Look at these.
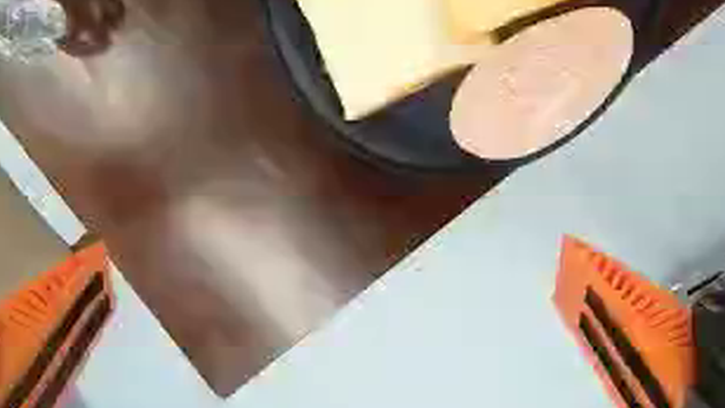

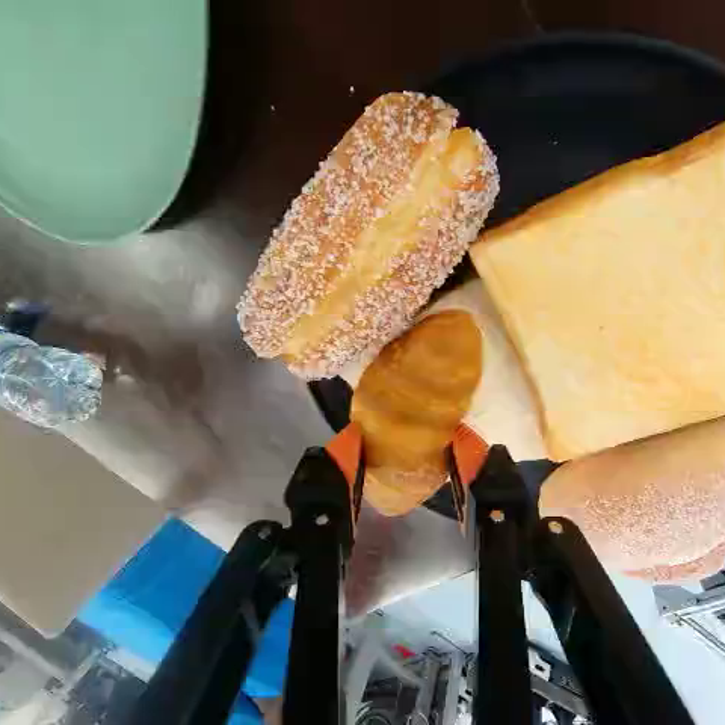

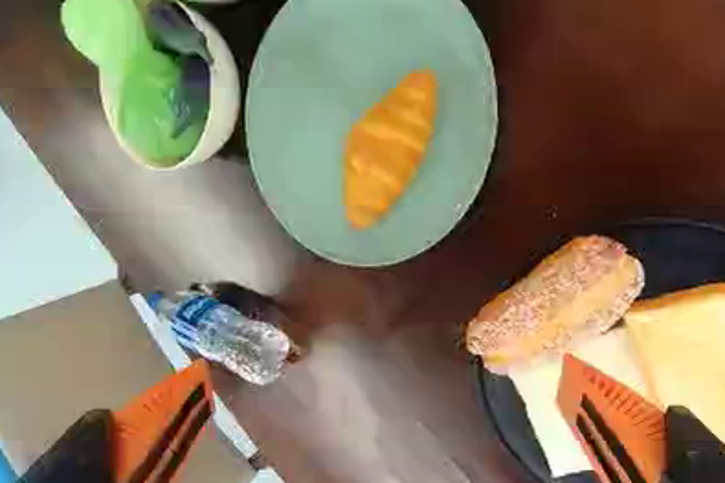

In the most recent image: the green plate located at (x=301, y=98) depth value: 17 inches
